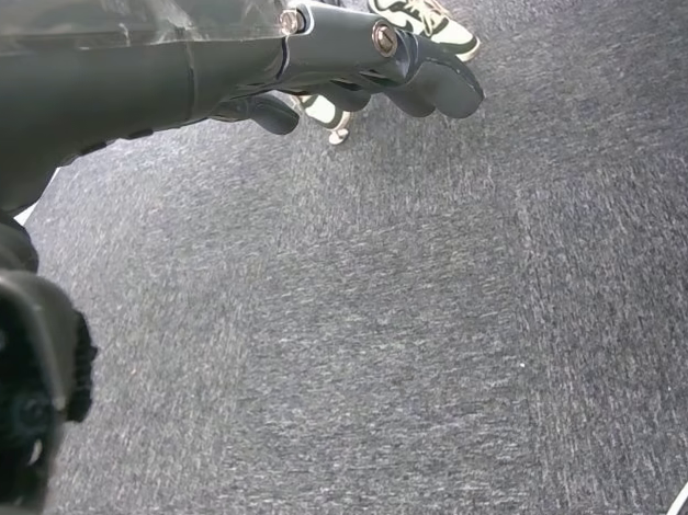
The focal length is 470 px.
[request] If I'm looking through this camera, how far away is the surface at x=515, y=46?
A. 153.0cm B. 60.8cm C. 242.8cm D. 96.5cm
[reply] D.
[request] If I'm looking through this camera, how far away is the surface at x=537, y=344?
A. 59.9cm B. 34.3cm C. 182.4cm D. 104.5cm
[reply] A.
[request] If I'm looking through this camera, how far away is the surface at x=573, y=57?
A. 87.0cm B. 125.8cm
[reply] A.
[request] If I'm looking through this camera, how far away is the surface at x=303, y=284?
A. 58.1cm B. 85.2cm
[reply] B.
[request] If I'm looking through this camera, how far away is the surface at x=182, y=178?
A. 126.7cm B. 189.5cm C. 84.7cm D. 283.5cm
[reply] A.
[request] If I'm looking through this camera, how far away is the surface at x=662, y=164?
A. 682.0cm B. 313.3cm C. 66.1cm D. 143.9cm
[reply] C.
